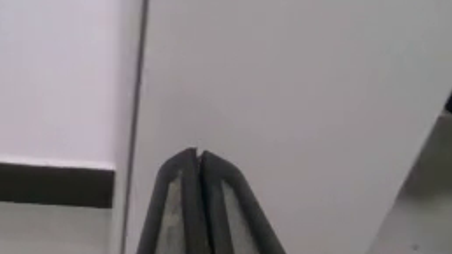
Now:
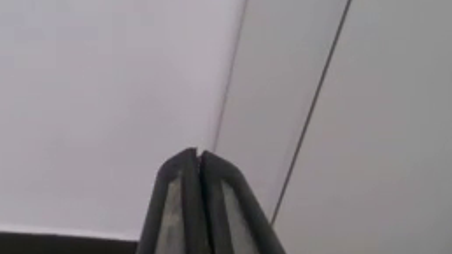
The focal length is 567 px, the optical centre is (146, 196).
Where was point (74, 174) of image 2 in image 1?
out of view
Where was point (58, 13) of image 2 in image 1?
out of view
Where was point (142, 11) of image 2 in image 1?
out of view
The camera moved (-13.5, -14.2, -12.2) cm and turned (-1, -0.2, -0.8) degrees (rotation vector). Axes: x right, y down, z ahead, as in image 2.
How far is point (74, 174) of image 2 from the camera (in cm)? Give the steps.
In image 1: out of view, so can't triangulate
Depth ≈ 90.3 cm
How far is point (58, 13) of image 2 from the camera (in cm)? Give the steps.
In image 1: out of view, so can't triangulate
Depth ≈ 73.0 cm
